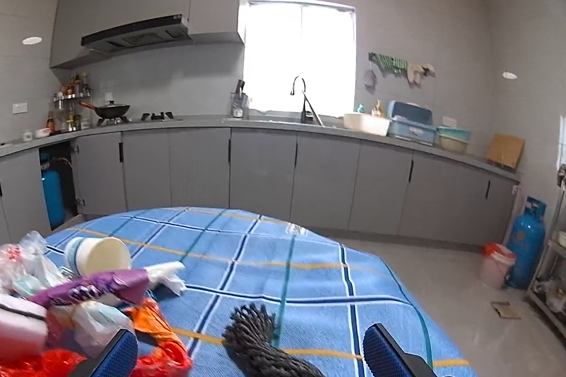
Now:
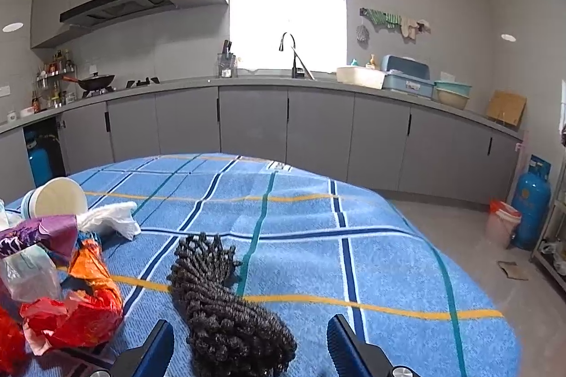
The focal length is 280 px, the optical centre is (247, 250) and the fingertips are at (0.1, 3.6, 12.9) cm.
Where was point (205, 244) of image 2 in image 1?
[255, 311]
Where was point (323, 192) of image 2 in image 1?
[335, 261]
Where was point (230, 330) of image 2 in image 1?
out of view
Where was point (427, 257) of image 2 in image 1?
[413, 320]
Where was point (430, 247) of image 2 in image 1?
[417, 312]
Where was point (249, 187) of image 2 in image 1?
[272, 251]
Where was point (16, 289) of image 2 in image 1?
[101, 338]
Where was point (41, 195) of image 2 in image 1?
[96, 250]
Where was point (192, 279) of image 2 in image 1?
[250, 339]
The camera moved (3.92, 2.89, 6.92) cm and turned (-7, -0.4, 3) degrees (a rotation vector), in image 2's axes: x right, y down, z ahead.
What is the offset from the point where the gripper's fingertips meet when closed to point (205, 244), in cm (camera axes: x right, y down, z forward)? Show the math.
In image 1: (255, 311)
Lens distortion: small
Without the rotation = (255, 311) rotated by (7, 0.4, -3) degrees = (259, 275)
Shift in x = 259 - 205 = 54 px
Pixels from centre = 259 - 247 = 12 px
Depth = (focal length * move right - pixels from centre * move ahead) / shift = (280 * 3.92 - 12 * 6.92) / 54 = (1097.6 - 83.04) / 54 = 1014.56 / 54 = 18.8 cm
Right of the camera = (x - centre x) * depth / focal length = (205 - 247) * 18.8 / 280 = -2.8 cm
Down from the camera = (y - centre y) * depth / focal length = (244 - 250) * 18.8 / 280 = -0.4 cm
From the fingertips = (right, down, depth) - fingertips = (-2.8, -0.4, 18.8) - (0.1, 3.6, 12.9) = (-2.9, -4.0, 5.9) cm
Between the fingers? no
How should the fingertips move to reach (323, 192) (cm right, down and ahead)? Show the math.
In image 1: (335, 261)
Lens distortion: too large to triangulate
Depth by eye ≈ 32.0 cm
Right of the camera ≈ 9.0 cm
Down from the camera ≈ -6.9 cm
From the fingertips = (right, down, depth) - fingertips = (9.0, -6.9, 32.0) - (0.1, 3.6, 12.9) = (8.9, -10.5, 19.1) cm
Between the fingers? no
